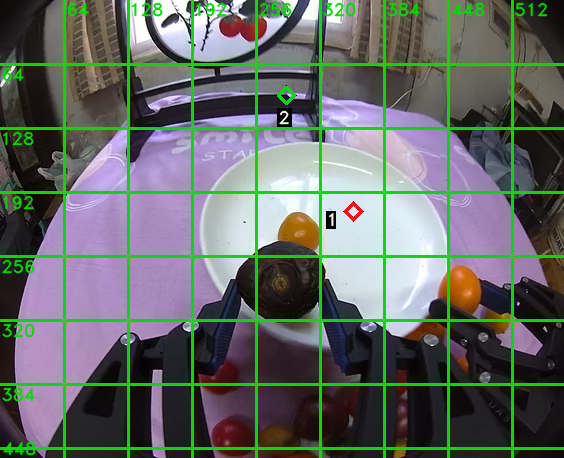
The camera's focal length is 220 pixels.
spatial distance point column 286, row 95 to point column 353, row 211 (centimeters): 25.1
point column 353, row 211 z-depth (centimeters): 23.8
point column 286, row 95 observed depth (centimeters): 33.3
